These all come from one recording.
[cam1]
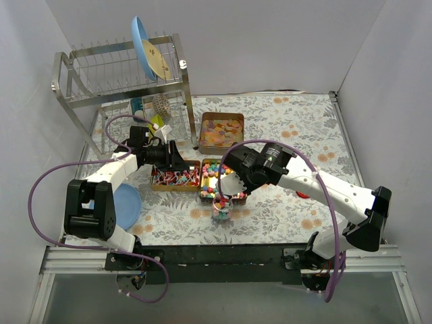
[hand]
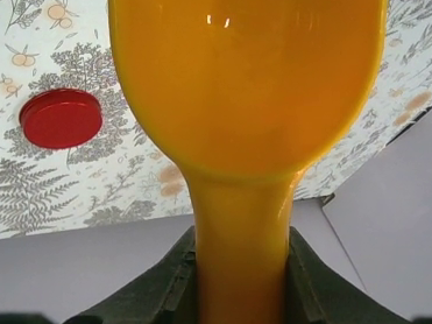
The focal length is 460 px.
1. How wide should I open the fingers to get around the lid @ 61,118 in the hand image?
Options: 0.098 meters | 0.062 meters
0.062 meters
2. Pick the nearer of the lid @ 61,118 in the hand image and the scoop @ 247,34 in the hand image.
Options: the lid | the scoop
the scoop
